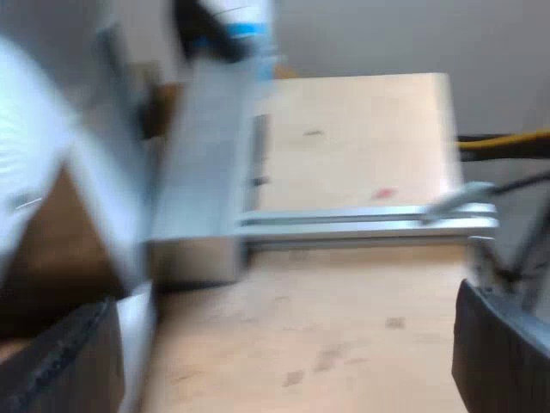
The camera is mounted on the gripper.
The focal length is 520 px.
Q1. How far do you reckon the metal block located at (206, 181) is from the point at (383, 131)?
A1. 249 mm

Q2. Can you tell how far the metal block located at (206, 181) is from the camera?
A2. 510 mm

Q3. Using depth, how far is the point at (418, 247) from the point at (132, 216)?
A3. 282 mm

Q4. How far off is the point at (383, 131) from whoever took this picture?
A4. 645 mm

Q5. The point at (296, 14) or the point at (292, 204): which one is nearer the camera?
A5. The point at (292, 204)

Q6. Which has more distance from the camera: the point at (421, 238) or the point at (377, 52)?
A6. The point at (377, 52)

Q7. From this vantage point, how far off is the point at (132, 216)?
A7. 456 mm

